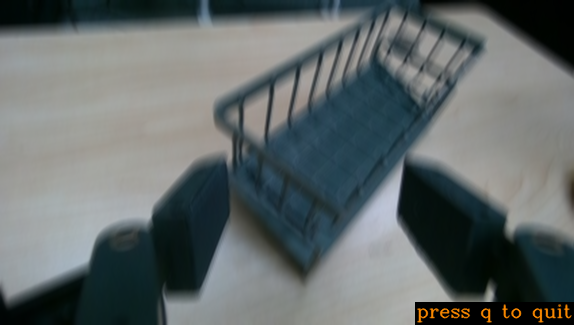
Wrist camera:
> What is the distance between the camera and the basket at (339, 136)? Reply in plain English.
The depth is 27.2 cm.
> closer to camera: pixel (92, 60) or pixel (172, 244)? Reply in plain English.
Closer: pixel (172, 244)
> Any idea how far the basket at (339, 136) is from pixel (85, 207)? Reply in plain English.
The distance is about 21.4 cm.
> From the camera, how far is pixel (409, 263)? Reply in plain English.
Maybe 23.4 cm.
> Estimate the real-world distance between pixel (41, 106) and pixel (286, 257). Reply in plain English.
It comes to 26.3 cm.
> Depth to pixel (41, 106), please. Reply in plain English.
26.9 cm from the camera.
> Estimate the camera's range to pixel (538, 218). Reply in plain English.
Pixel (538, 218) sits about 27.6 cm away.
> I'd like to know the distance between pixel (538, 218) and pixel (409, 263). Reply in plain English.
The distance is about 14.9 cm.
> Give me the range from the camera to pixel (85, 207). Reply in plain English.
21.9 cm.
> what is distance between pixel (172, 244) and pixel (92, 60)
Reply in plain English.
It's about 33.4 cm.
